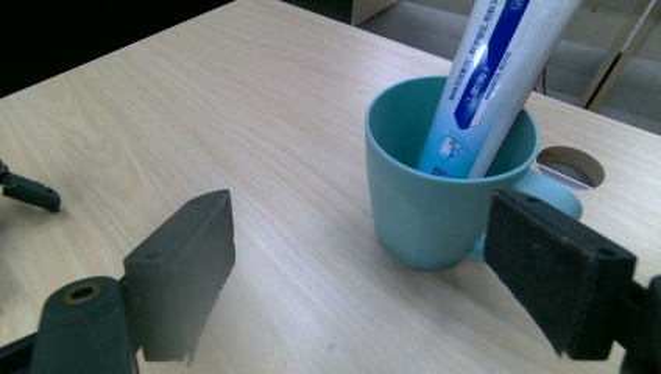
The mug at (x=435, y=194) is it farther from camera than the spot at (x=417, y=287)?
nope
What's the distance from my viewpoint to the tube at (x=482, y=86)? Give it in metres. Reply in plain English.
From the lens, the tube at (x=482, y=86) is about 0.168 m away.
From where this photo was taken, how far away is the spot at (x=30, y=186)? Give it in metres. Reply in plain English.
The spot at (x=30, y=186) lies at roughly 0.269 m from the camera.
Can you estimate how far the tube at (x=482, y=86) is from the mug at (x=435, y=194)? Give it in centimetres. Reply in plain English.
The Euclidean distance from the mug at (x=435, y=194) to the tube at (x=482, y=86) measures 6.1 cm.
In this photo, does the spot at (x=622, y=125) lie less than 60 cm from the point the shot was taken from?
yep
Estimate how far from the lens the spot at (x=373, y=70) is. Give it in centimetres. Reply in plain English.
From the viewpoint of this photo, the spot at (x=373, y=70) is 39.9 cm away.
